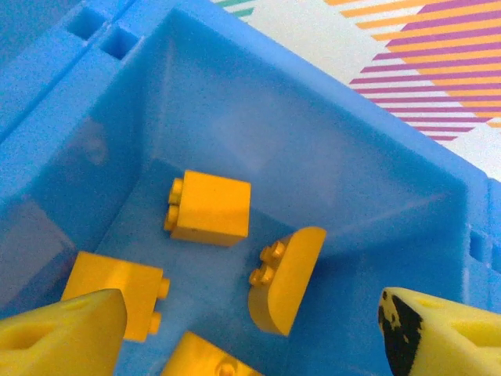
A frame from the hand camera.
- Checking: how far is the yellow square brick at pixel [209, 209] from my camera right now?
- I'd say 16.4 centimeters.
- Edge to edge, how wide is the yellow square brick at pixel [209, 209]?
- Maybe 4.5 centimeters.
